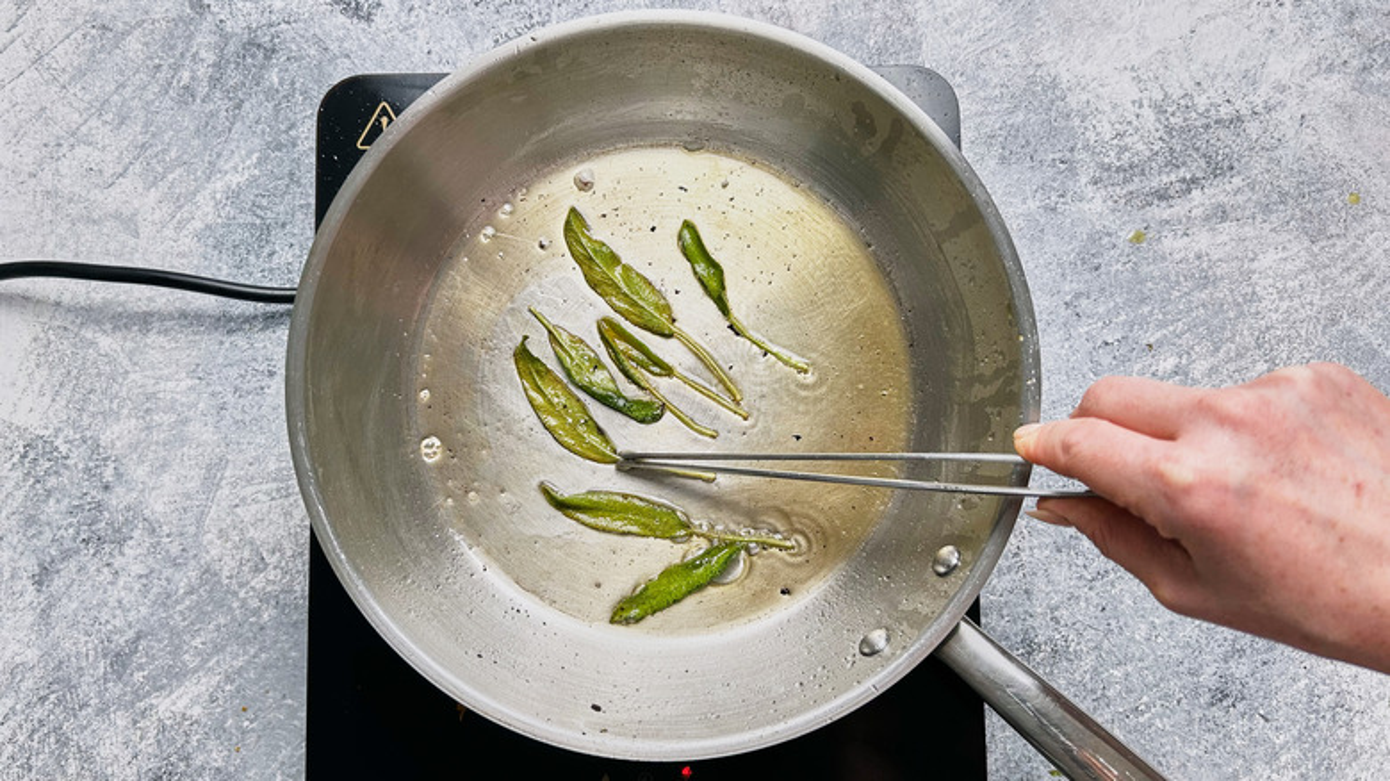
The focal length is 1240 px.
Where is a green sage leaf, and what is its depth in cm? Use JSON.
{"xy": [633, 295], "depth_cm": 49.9}
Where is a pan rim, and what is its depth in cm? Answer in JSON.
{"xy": [360, 182], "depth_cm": 43.4}
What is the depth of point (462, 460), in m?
0.492
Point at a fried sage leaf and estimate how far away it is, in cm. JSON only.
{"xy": [651, 519], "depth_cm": 48.5}
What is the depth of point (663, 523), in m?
0.485
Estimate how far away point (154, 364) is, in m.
0.513
